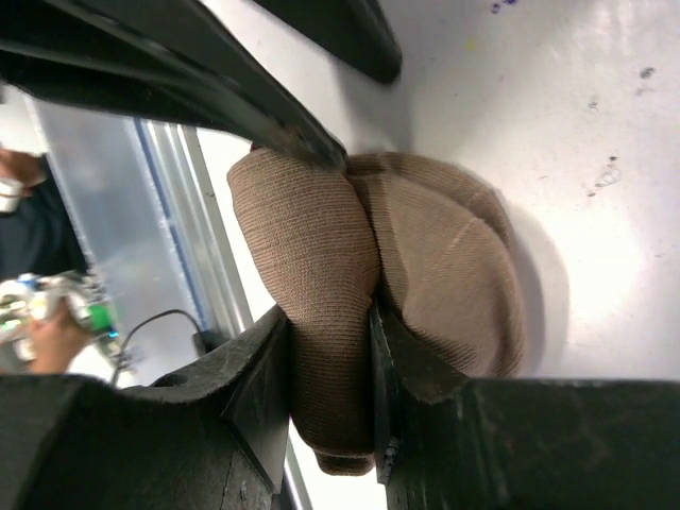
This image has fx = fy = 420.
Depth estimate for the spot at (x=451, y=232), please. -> 10.3 centimeters
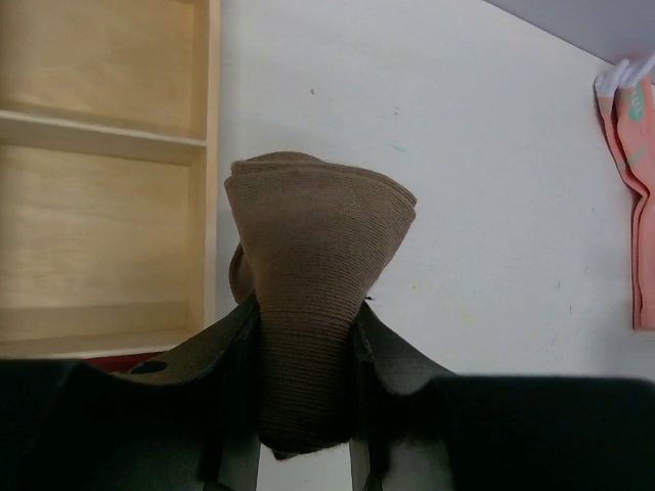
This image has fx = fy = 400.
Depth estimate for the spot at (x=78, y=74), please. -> 23.1 centimeters
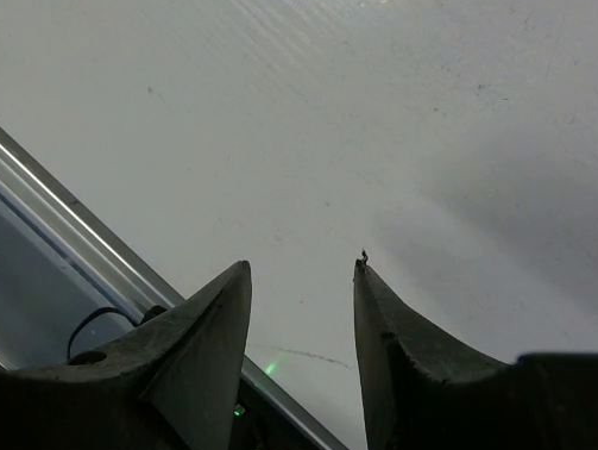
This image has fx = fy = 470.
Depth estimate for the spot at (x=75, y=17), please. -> 23.8 centimeters
